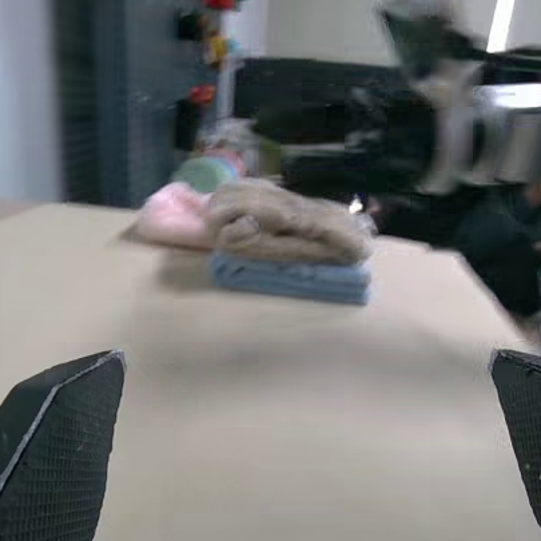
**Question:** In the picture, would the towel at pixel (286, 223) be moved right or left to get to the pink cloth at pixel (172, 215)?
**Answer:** left

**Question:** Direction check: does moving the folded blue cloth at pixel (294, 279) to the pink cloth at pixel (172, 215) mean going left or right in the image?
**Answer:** left

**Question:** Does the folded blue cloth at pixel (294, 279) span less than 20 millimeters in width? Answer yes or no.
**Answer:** No

